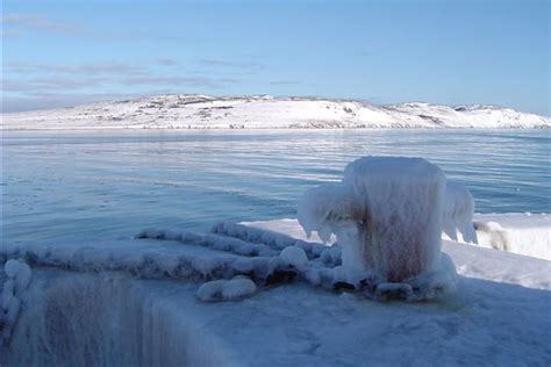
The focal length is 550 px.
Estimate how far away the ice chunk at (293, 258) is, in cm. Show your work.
Edges: (281, 250), (307, 263)
Actual span ≈ 21.6 cm
Span in the image = √((307 − 281)² + (263 − 250)²) = 29 px
Distance from the camera = focal length × actual span ÷ span in the image = 550 × 21.6 ÷ 29 = 409.7 cm
